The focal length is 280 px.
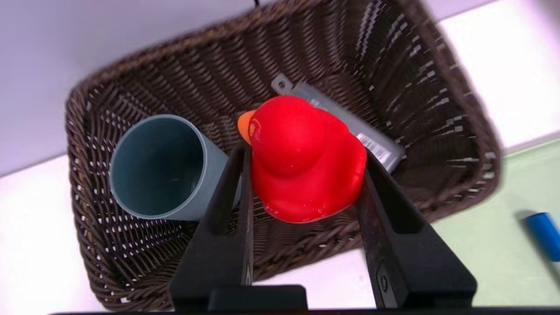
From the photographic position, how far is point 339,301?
0.256 meters

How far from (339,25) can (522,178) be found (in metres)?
0.217

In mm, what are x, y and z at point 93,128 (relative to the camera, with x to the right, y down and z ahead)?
(-154, -22, 235)

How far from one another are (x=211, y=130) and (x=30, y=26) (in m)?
0.165

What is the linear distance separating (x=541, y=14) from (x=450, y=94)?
21.2cm

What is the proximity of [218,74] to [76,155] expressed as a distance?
135 mm

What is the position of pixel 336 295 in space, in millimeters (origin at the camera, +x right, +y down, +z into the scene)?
(54, 128, 258)

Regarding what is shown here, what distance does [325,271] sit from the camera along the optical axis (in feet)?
0.869

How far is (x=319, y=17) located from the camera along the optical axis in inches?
9.31

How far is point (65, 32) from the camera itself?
0.207 metres

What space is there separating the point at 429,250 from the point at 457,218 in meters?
0.224

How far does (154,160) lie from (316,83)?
0.181 meters

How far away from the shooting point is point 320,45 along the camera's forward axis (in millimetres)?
265

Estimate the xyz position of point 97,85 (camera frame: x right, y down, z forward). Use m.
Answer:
(-0.153, -0.059, 0.238)

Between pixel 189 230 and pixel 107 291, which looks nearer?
pixel 107 291

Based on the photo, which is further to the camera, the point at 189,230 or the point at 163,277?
the point at 189,230

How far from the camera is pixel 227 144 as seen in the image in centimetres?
30.3

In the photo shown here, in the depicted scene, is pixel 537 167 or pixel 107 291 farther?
pixel 537 167

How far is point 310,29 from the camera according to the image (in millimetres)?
246

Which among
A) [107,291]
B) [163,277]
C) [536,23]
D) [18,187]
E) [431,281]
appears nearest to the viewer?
[431,281]

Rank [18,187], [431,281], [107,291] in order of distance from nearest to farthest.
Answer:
[431,281] < [107,291] < [18,187]

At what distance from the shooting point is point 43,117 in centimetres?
28.1

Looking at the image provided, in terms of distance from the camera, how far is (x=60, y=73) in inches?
9.38
